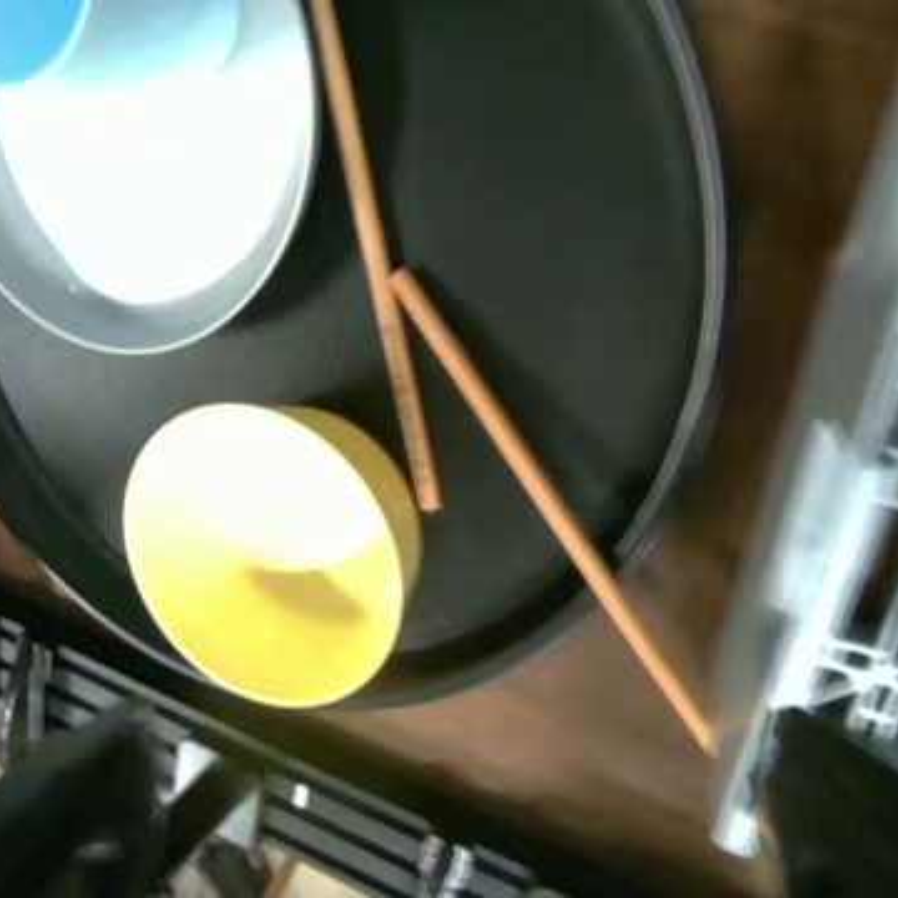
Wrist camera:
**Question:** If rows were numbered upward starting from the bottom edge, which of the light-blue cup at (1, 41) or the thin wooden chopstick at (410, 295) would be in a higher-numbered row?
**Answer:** the light-blue cup

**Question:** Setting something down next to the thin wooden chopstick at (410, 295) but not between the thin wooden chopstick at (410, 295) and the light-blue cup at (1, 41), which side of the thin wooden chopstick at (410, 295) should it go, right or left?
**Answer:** right

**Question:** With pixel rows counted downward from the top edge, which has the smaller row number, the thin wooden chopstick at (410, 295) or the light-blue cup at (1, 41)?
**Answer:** the light-blue cup

